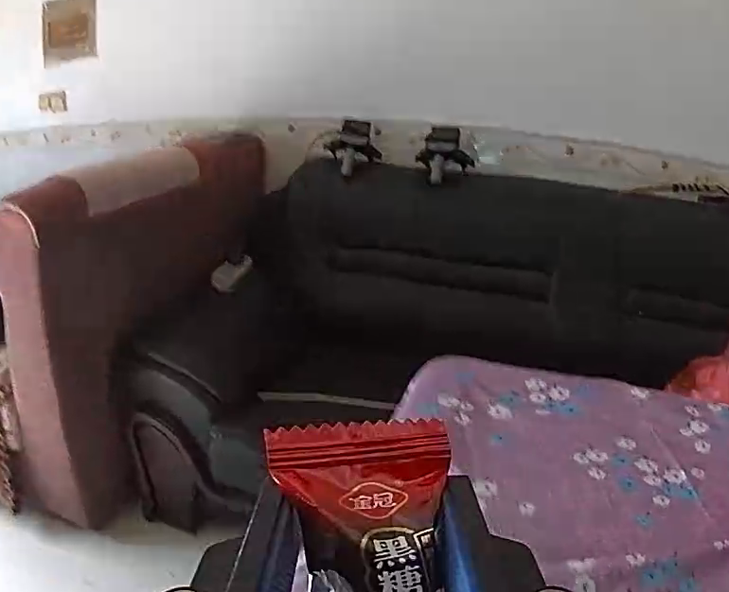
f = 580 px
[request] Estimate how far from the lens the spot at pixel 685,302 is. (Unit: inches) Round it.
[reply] 55
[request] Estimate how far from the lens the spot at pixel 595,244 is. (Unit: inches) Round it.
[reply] 58
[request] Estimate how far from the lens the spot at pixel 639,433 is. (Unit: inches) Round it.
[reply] 25
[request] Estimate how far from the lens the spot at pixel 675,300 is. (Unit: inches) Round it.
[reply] 55
